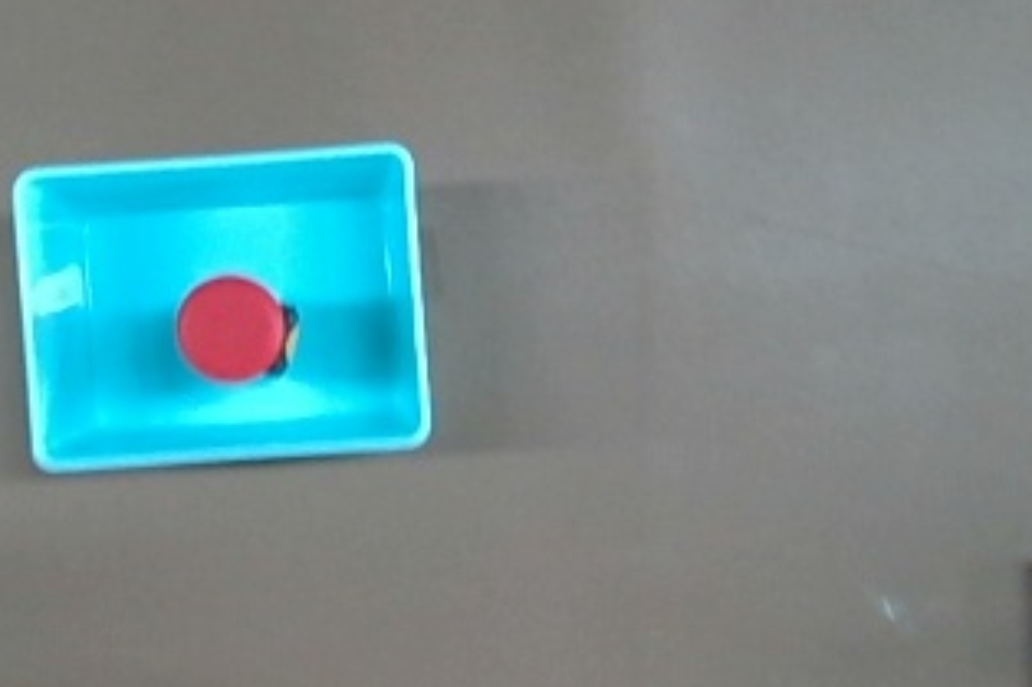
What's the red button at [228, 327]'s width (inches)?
1.5
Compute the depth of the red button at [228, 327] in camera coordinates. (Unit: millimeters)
446
